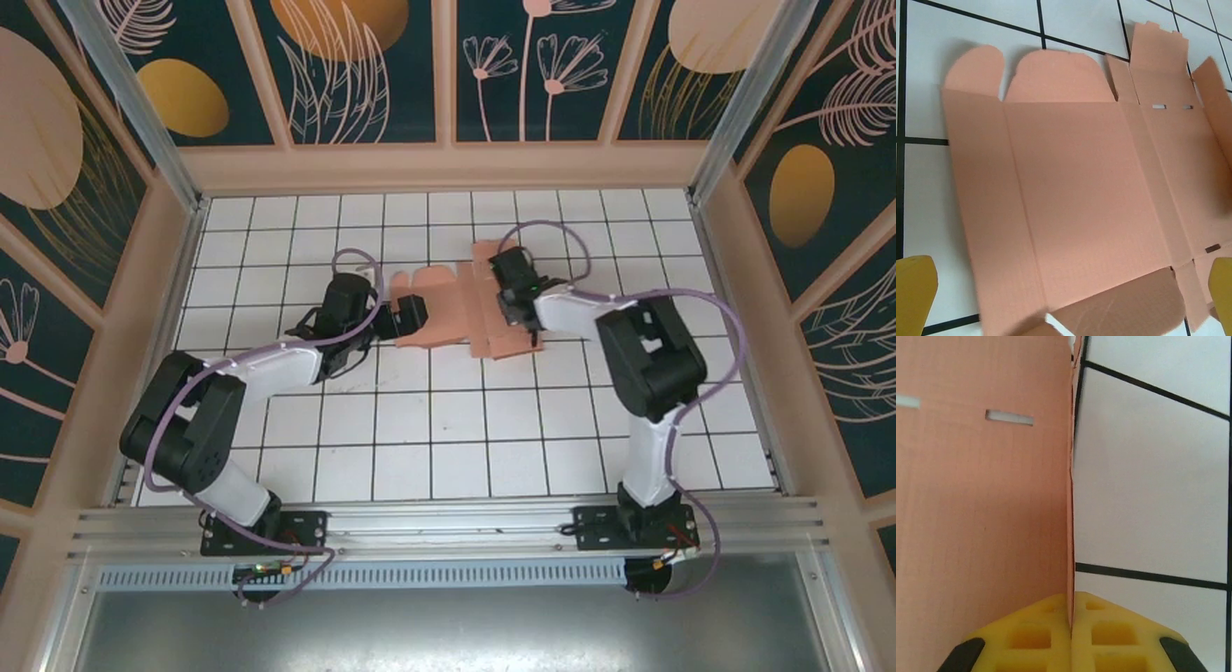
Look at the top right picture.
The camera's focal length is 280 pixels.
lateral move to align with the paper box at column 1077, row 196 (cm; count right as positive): 0.4
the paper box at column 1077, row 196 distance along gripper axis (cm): 10.5
